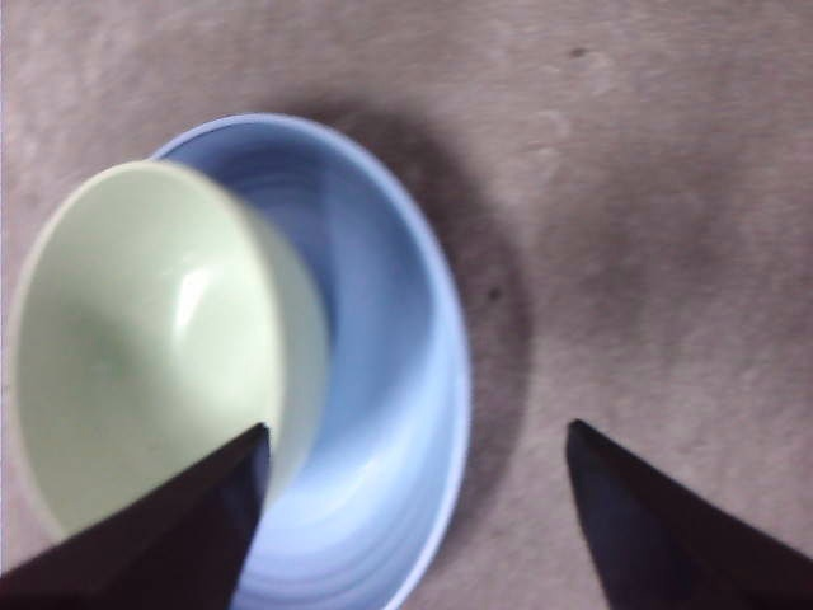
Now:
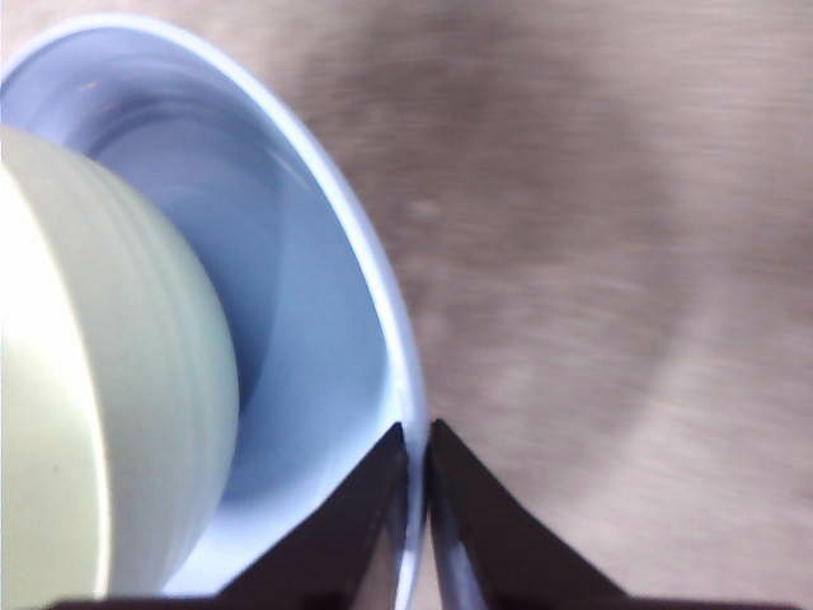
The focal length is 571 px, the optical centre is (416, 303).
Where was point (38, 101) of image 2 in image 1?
out of view
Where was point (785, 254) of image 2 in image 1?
[387, 113]
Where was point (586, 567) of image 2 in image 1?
on the gripper
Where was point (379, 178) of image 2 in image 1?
[145, 126]
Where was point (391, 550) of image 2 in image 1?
on the gripper
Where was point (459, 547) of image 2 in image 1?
on the gripper
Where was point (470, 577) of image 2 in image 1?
on the gripper
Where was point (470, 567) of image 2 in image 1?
on the gripper
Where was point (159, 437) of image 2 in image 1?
out of view
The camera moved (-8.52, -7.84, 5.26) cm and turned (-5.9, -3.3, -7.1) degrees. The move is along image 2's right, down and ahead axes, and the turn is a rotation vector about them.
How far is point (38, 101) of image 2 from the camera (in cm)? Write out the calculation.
Same point in image 1: out of view, so can't triangulate
Estimated depth ≈ 16.9 cm
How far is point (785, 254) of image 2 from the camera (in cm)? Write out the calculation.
Same point in image 1: (387, 113)
Lens distortion: small
Without the rotation = (387, 113) rotated by (5.9, 3.3, 7.1) degrees = (448, 45)
Shift in x = 448 - 785 = -337 px
Pixels from centre = 448 - 416 = 32 px
Depth = (focal length × move right - pixels from centre × move ahead) / shift = (571 × (-8.52) - 32 × 5.26) / (-337) = (-4864.92 - 168.32) / (-337) = -5033.24 / (-337) = 14.9 cm
